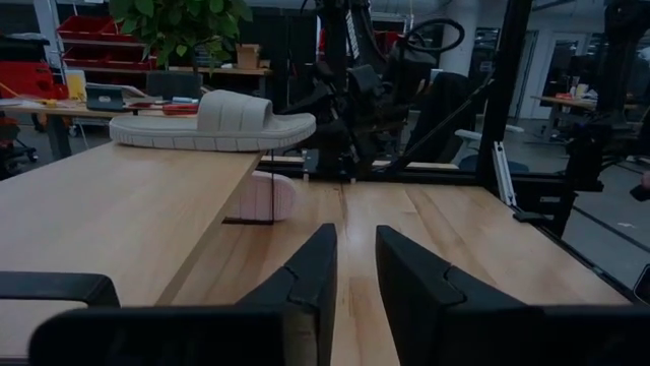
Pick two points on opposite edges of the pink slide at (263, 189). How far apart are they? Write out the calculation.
True size ≈ 8.1 cm
Opposite edges: (261, 219), (265, 173)
Size in pixels = √((265 − 261)² + (219 − 173)²) = 46 px
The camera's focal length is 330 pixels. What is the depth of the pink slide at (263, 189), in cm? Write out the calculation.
Depth = focal length × true size ÷ size in pixels = 330 × 8.1 ÷ 46 = 58.1 cm
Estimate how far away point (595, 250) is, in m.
2.46
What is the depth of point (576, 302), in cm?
39.7
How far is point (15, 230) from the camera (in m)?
0.19
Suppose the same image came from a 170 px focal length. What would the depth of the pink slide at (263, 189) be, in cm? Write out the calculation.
Depth = focal length × true size ÷ size in pixels = 170 × 8.1 ÷ 46 = 29.9 cm
